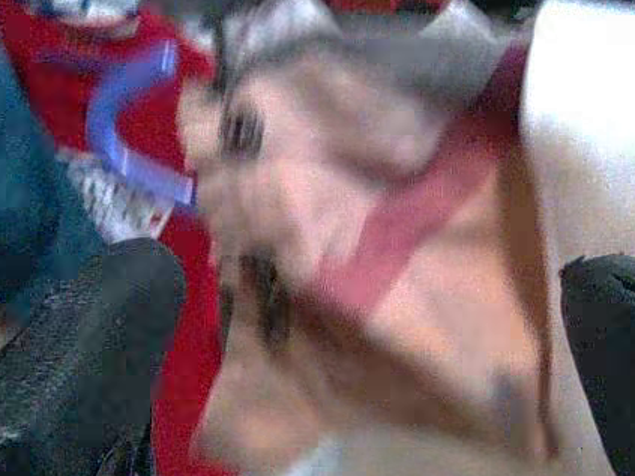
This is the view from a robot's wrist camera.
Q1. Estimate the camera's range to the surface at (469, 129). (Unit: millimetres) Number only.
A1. 135

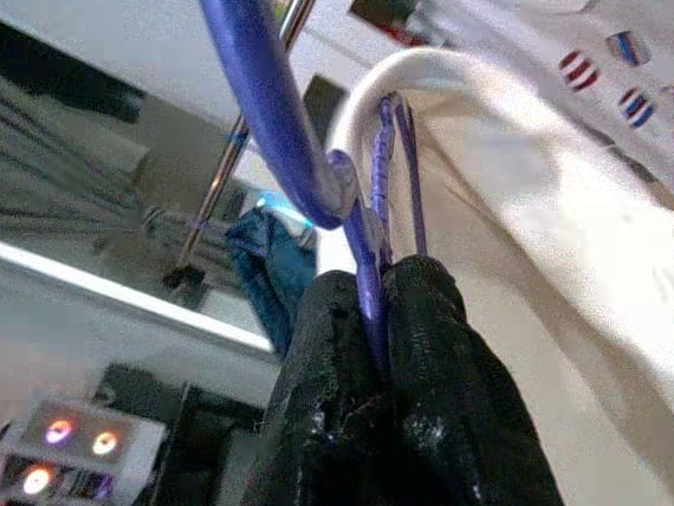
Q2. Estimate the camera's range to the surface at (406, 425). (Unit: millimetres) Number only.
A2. 62

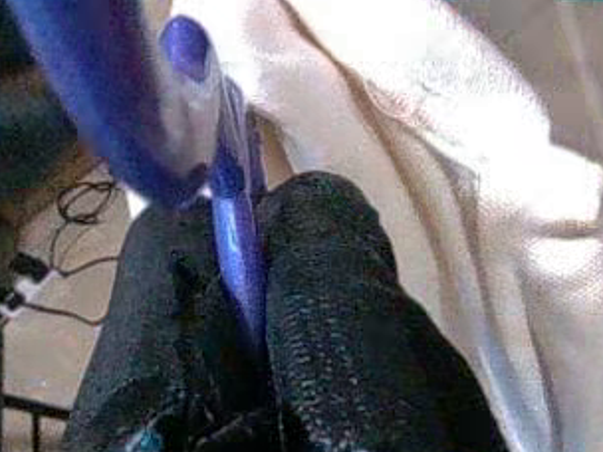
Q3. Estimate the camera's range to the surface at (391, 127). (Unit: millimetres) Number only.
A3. 136

